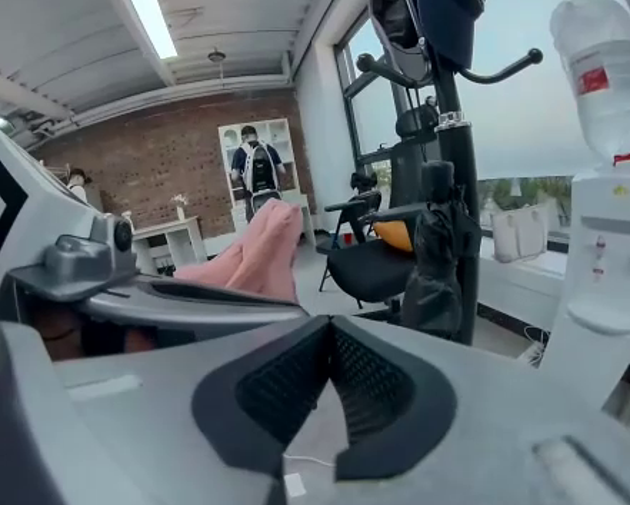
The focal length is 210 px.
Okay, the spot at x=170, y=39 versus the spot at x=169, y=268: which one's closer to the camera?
The spot at x=170, y=39.
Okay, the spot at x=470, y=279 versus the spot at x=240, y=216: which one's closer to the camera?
The spot at x=470, y=279.
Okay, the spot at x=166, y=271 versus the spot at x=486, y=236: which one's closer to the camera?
The spot at x=486, y=236.
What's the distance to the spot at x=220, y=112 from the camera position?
264 cm.
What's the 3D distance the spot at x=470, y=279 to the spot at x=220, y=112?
354 cm.
